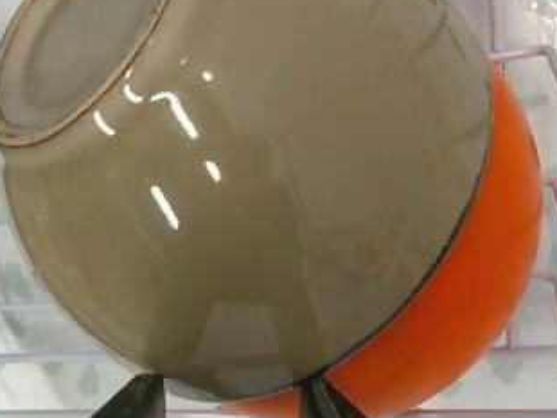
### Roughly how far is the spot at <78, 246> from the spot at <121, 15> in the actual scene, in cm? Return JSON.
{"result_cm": 4.2}

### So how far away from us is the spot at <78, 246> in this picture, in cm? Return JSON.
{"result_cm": 12.9}

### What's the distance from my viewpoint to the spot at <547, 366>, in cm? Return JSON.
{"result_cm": 22.8}

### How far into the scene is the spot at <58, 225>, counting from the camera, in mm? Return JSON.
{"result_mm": 130}

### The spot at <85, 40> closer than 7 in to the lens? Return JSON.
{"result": true}

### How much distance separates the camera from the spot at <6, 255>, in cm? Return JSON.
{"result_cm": 26.7}

